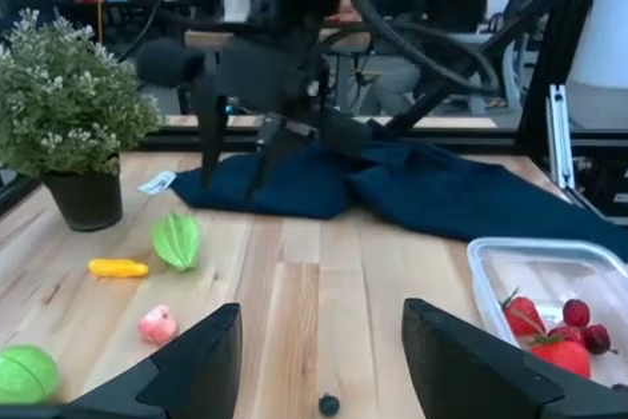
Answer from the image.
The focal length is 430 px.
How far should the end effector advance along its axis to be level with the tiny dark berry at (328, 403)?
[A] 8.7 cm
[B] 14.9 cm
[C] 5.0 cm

B

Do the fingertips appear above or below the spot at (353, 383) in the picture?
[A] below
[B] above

B

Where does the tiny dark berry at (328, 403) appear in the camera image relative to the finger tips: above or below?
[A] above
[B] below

B

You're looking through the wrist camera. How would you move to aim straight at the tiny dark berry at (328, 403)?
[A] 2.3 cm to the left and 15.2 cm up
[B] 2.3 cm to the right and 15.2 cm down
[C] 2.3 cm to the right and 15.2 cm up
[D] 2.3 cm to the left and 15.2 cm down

B

